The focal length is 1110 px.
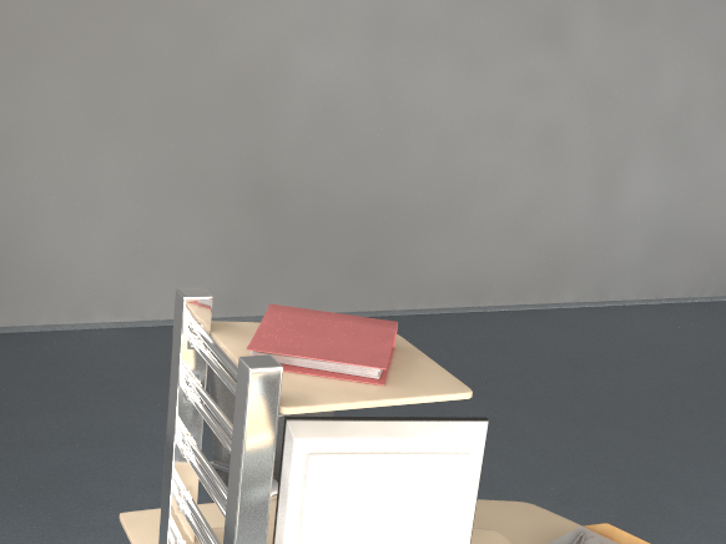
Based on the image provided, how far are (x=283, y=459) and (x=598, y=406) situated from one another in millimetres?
4193

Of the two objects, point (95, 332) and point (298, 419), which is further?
point (95, 332)

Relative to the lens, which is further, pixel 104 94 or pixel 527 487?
pixel 104 94

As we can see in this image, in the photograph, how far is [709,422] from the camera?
649 cm

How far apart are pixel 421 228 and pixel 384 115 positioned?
873mm

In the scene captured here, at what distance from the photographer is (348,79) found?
7.16m

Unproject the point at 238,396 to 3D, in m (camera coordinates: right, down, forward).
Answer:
(-0.26, 0.26, 2.32)

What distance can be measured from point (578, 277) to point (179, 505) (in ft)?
19.9

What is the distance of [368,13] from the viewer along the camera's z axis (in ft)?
23.3

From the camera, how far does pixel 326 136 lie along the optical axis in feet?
23.7

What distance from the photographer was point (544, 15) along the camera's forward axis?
25.1ft

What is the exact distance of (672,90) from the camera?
8.33 m

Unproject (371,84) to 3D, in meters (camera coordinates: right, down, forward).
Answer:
(0.05, -1.23, 7.24)

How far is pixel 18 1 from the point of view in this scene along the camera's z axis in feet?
20.3

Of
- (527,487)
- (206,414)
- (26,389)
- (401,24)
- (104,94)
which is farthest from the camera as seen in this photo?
(401,24)

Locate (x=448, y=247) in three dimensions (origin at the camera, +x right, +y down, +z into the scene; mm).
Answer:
(611, -174, 7876)

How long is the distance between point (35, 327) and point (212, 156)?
149cm

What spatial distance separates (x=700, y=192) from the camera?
8753 millimetres

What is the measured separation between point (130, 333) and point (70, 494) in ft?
6.91

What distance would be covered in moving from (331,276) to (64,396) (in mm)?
2233

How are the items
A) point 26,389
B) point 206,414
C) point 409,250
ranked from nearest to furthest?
point 206,414 < point 26,389 < point 409,250

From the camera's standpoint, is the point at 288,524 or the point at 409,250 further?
the point at 409,250

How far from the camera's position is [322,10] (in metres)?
6.95
